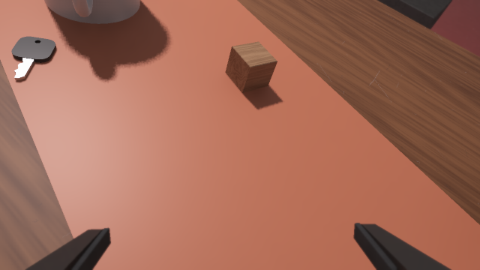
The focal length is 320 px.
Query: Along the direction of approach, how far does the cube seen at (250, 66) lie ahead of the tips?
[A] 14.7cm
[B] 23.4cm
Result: A
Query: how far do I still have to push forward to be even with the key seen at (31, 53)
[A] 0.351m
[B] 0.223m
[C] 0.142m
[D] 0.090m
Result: C
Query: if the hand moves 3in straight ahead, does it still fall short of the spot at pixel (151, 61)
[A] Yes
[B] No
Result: A
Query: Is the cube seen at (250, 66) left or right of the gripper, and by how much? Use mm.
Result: 15mm to the right
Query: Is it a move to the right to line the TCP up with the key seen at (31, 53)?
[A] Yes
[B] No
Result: B
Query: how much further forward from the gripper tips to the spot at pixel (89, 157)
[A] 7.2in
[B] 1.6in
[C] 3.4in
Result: C
